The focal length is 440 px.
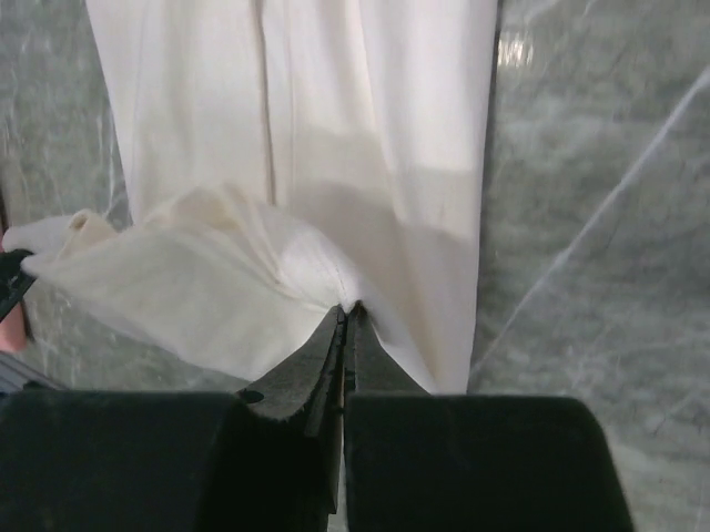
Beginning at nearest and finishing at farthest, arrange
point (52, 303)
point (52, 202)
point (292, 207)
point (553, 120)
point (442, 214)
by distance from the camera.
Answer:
point (553, 120) < point (442, 214) < point (292, 207) < point (52, 202) < point (52, 303)

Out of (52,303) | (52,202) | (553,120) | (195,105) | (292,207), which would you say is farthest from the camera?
(52,303)

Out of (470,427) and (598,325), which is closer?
(470,427)

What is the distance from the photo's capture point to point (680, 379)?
0.585 feet

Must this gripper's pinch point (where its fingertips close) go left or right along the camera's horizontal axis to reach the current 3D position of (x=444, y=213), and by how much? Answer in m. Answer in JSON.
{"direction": "right", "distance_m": 0.041}

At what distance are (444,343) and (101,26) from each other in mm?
284

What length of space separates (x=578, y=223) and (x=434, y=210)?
60 millimetres

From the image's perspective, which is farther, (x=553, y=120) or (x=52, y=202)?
(x=52, y=202)

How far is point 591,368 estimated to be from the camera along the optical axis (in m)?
0.194

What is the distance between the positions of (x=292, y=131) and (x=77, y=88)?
0.633 feet

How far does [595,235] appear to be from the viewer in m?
0.177

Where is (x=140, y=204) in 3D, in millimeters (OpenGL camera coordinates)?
(-151, 40, -293)

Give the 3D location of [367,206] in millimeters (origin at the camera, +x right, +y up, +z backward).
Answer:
(2, 27, -208)

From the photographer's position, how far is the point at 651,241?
0.168 meters

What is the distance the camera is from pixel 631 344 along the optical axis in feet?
0.600

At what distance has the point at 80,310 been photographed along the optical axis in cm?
40.2

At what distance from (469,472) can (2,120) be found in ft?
1.554

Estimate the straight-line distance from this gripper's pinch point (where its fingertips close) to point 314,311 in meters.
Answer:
0.039

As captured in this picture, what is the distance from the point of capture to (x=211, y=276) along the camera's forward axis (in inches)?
7.86

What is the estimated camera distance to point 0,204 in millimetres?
410

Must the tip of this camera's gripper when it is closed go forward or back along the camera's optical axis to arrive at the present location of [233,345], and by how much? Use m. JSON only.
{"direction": "forward", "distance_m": 0.049}

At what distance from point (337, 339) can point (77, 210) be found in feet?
1.100

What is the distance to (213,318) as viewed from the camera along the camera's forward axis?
0.197 m

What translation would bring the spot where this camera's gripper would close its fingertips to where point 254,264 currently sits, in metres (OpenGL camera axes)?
(-0.043, 0.018, -0.045)

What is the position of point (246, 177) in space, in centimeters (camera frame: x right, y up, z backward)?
(-6.5, 4.8, -24.2)

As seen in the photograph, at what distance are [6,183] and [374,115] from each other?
38.4 centimetres

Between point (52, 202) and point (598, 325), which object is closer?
point (598, 325)
